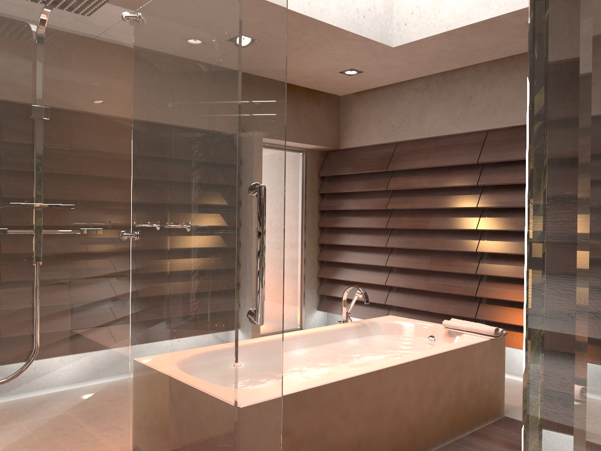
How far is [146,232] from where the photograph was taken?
4.81 ft

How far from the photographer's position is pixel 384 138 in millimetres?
5358

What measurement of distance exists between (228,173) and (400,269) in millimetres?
3909

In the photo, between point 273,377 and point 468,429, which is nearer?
point 273,377

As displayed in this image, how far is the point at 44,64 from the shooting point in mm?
1390

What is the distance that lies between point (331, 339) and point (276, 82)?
2.16 metres

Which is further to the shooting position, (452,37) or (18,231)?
(452,37)

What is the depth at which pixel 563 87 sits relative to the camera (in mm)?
179

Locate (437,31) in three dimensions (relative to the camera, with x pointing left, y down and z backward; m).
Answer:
(-0.95, -1.34, -3.66)

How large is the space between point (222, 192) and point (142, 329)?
439 millimetres

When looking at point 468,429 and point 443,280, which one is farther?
point 443,280

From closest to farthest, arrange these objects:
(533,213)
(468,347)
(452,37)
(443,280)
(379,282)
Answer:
(533,213), (468,347), (452,37), (443,280), (379,282)

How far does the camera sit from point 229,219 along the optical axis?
1.53 metres

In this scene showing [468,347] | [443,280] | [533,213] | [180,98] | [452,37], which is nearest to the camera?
[533,213]

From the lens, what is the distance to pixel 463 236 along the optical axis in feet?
15.3

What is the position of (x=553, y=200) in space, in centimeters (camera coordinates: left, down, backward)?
(-9, -1, -18)

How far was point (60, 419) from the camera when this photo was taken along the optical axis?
141 centimetres

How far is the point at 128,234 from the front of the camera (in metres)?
1.45

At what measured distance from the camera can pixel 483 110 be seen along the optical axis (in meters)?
4.55

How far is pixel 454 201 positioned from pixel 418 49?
140 cm

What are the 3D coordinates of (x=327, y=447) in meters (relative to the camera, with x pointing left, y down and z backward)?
(-0.12, 0.94, -2.25)

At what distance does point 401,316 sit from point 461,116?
1.96 m

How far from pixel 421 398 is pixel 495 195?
2.31 meters
